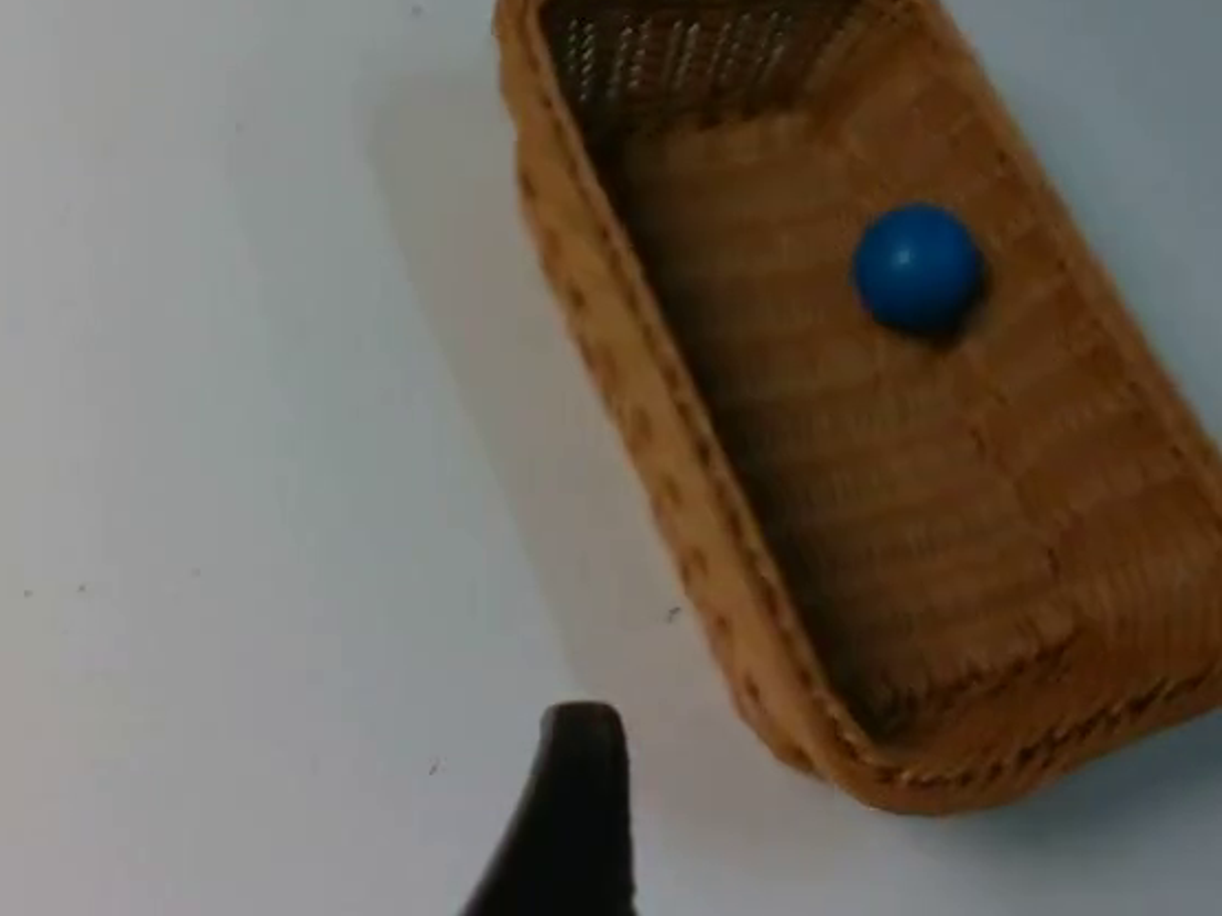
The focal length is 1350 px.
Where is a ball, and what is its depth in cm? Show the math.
Location: (917, 267)
Opposite edges: (859, 245), (978, 292)
Size in pixels = √((978 − 859)² + (292 − 245)²) = 128 px
Actual size ≈ 4.6 cm
Depth = focal length × actual size ÷ size in pixels = 1350 × 4.6 ÷ 128 = 48.5 cm
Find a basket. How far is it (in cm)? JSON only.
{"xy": [696, 498], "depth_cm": 40.5}
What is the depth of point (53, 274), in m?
0.420
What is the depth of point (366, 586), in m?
0.403
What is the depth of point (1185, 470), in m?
0.464
